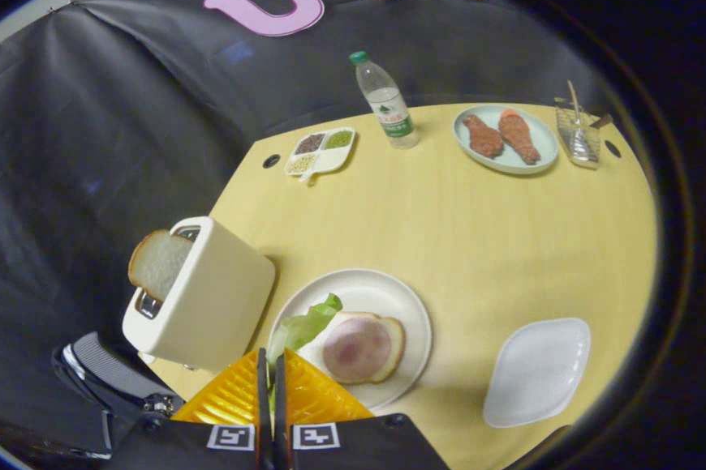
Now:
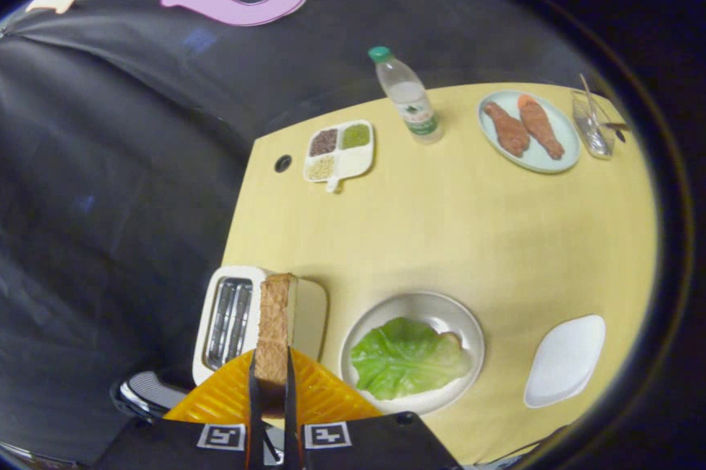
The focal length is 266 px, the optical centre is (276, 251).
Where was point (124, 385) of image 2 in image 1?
[68, 347]
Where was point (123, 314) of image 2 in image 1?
[89, 278]
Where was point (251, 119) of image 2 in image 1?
[255, 122]
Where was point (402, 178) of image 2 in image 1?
[372, 176]
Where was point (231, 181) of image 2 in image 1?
[223, 174]
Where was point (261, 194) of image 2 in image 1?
[244, 184]
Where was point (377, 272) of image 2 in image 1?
[328, 255]
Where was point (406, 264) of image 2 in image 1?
[357, 248]
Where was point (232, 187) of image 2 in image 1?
[224, 182]
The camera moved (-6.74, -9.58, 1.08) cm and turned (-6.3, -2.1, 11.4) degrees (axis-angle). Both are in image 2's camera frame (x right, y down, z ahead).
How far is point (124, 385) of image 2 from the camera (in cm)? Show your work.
In image 1: (68, 347)
Lens distortion: too large to triangulate
Depth ≈ 63.4 cm
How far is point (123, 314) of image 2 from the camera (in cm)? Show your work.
In image 1: (89, 278)
Lens distortion: too large to triangulate
Depth ≈ 72.0 cm
